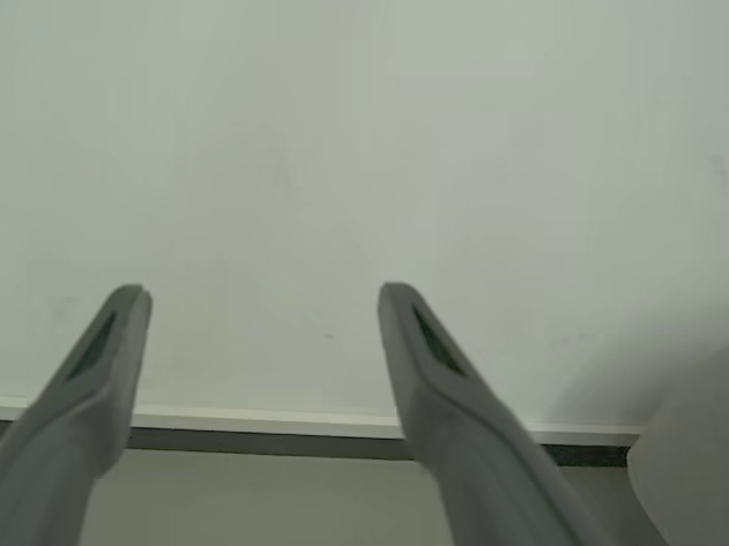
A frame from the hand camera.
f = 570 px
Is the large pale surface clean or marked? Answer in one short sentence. It is mostly clean, with a few faint marks.
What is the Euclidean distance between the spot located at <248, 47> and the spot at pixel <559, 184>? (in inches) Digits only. 13
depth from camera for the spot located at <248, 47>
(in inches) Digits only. 18
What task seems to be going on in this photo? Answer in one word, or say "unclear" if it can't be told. Unclear
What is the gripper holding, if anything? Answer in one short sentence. The gripper isn't holding anything.
